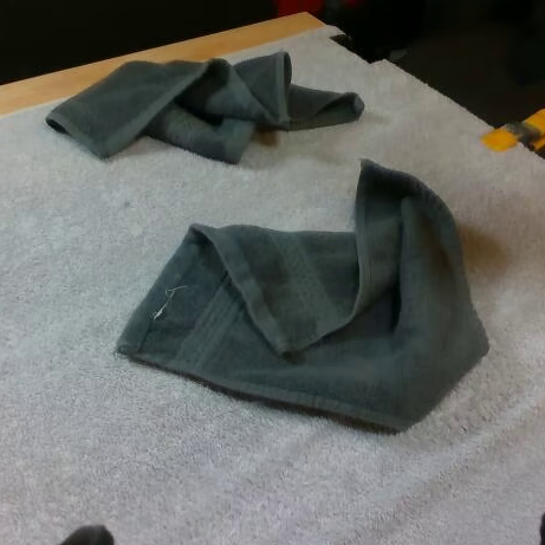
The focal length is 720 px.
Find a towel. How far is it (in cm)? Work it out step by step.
Pixel: (206, 106)
Endpoints: (46, 121), (361, 100)
Size in the image = sqrt((361 - 46)**2 + (121 - 100)**2) = 316 px
Real size ~ 28.5 cm
Distance = focal length * real size / size in the image = 720 * 28.5 / 316 = 64.9 cm
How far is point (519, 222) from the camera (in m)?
0.625
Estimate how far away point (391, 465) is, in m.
0.446
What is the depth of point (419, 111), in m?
0.731
